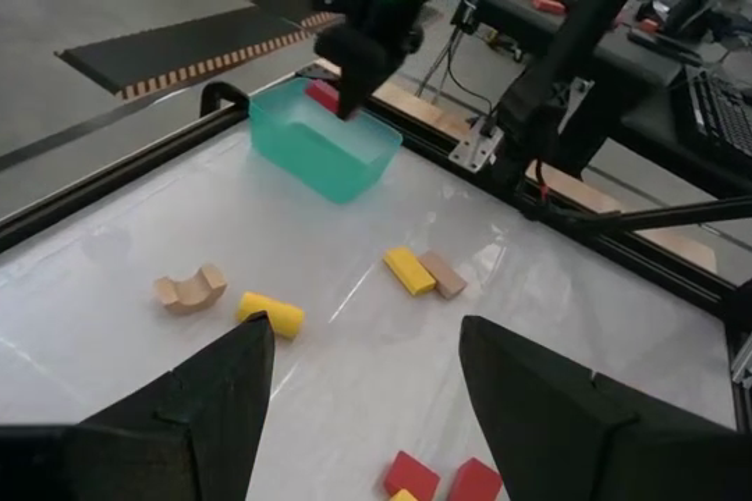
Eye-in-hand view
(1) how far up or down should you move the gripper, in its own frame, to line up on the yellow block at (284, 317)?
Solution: down 141 mm
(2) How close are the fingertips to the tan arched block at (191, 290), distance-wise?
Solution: 348 mm
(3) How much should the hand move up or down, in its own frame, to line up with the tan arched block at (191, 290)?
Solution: down 122 mm
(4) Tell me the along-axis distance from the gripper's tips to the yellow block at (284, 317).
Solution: 275 mm
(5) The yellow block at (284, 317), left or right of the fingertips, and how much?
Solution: left 51 mm
